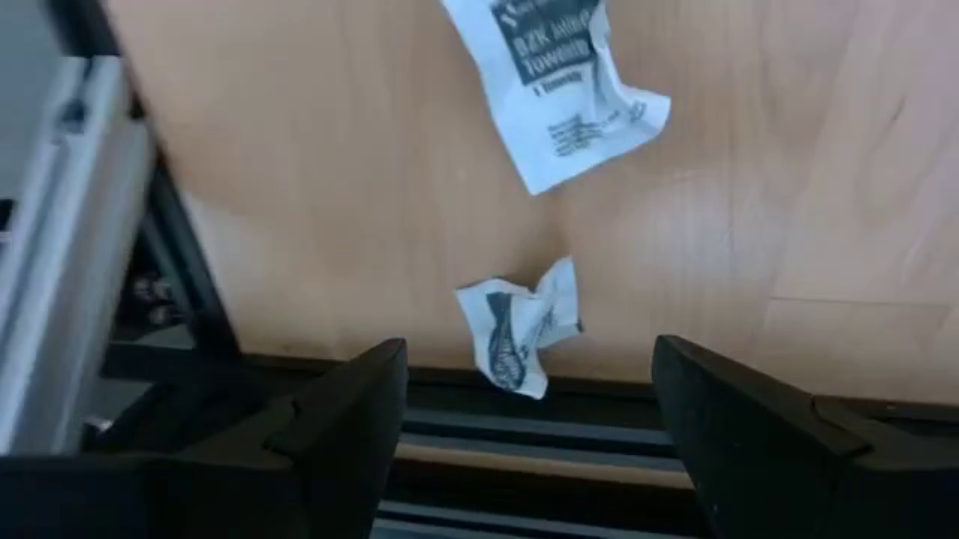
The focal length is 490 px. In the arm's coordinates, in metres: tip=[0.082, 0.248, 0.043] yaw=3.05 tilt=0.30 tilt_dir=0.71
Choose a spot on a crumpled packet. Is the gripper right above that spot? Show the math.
Crumpled packet: pixel (519, 333)
Going straight down, the gripper lands at: (549, 255)
Gap right in the image ≈ -0.007 m
Gap up in the image ≈ -0.027 m
Image right, in the arm's axes = (cos(yaw), sin(yaw)) = (cos(3.05), sin(3.05)) = (-0.996, 0.091)
Image up, in the arm's axes = (-sin(yaw), cos(yaw)) = (-0.091, -0.996)
Move = gap right * image right + gap up * image up = -0.007 * (-0.996, 0.091) + (-0.027) * (-0.091, -0.996) = (0.009, 0.026) m
Target = tip + move = (0.082, 0.248) + (0.009, 0.026) = (0.091, 0.274) m
Distance to move = sqrt(0.009^2 + 0.026^2) = 0.028 m
Lined up (within 0.02 m)? 0.028 >= 0.02, so no
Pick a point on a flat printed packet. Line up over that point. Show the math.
Flat printed packet: pixel (558, 90)
Going straight down, the gripper lands at: (549, 255)
Gap right in the image ≈ 0.000 m
Gap up in the image ≈ 0.049 m
Image right, in the arm's axes = (cos(yaw), sin(yaw)) = (cos(3.05), sin(3.05)) = (-0.996, 0.091)
Image up, in the arm's axes = (-sin(yaw), cos(yaw)) = (-0.091, -0.996)
Move = gap right * image right + gap up * image up = 0.000 * (-0.996, 0.091) + 0.049 * (-0.091, -0.996) = (-0.004, -0.049) m
Target = tip + move = (0.082, 0.248) + (-0.004, -0.049) = (0.078, 0.199) m
Distance to move = sqrt((-0.004)^2 + (-0.049)^2) = 0.049 m
Lined up to begin with (within 0.02 m)? 0.049 >= 0.02, so no
